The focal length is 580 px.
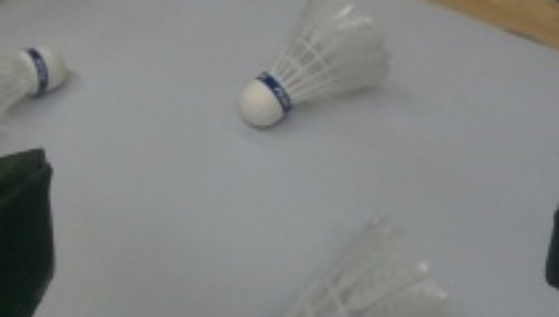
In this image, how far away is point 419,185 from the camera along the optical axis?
303mm

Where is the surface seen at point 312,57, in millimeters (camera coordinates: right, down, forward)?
(17, -54, 309)

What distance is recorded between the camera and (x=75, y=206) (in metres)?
0.279

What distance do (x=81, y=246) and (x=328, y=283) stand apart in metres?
0.121

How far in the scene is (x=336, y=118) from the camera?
13.09 inches

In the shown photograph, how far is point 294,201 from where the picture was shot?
290 millimetres

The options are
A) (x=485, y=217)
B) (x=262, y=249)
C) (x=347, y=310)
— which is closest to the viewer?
(x=347, y=310)

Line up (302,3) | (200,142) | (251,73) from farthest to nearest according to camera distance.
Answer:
(302,3)
(251,73)
(200,142)

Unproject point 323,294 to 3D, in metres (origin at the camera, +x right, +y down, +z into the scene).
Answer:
(0.015, 0.049, 0.212)

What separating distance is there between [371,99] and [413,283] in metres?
0.167

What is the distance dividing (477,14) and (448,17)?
0.177ft

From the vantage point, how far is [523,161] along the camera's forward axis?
319 mm

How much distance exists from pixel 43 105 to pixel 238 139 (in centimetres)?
11.5

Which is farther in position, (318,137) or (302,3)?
(302,3)

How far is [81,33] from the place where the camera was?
371mm

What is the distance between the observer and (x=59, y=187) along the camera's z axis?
28.6cm

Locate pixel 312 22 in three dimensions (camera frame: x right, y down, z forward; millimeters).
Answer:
(17, -73, 313)

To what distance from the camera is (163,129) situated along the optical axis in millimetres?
318

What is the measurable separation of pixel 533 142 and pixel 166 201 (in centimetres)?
20.4

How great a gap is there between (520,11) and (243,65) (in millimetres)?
236

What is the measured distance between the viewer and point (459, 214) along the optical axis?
292 millimetres

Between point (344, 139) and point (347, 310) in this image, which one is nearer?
point (347, 310)

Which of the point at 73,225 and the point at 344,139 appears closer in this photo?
the point at 73,225
